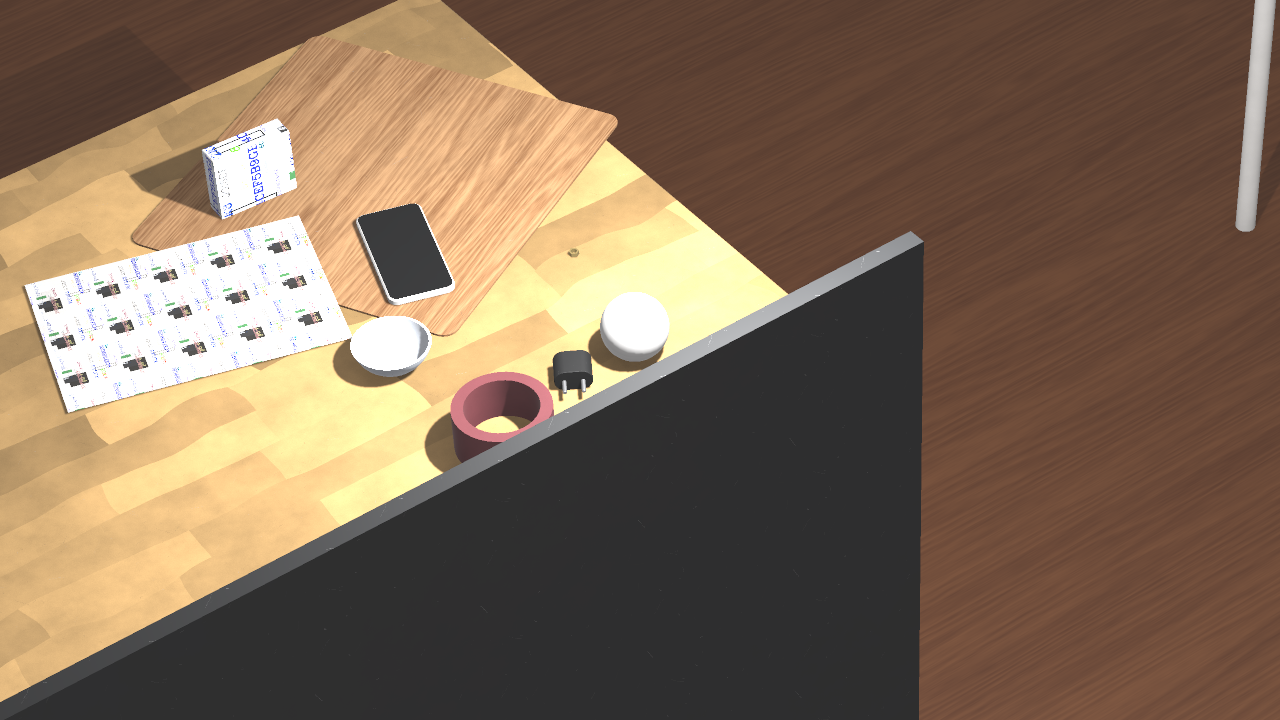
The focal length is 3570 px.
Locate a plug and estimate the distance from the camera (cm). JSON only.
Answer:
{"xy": [572, 370], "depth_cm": 355.0}

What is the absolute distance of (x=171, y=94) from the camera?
17.849ft

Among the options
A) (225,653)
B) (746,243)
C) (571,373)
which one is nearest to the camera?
(225,653)

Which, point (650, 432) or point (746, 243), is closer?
point (650, 432)

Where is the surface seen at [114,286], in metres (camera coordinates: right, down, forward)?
(-0.547, -0.076, 3.711)

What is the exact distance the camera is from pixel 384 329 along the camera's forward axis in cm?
362.1

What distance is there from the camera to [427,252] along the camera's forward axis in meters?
3.72

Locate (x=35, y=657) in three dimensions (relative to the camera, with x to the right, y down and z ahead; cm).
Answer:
(-56.4, 27.7, 332.6)

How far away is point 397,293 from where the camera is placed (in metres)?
3.67

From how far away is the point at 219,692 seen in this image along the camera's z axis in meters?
3.14

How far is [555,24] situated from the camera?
18.137 feet

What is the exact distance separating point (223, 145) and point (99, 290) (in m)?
0.20

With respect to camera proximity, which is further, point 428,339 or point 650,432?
point 428,339

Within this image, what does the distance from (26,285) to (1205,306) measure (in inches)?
74.88

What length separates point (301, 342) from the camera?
3.63 metres

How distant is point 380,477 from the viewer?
3.48m

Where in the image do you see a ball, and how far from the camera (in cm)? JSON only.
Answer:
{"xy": [634, 326], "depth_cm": 354.4}

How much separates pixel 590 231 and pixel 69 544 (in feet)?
2.18

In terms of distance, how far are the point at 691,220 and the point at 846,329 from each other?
0.39 m
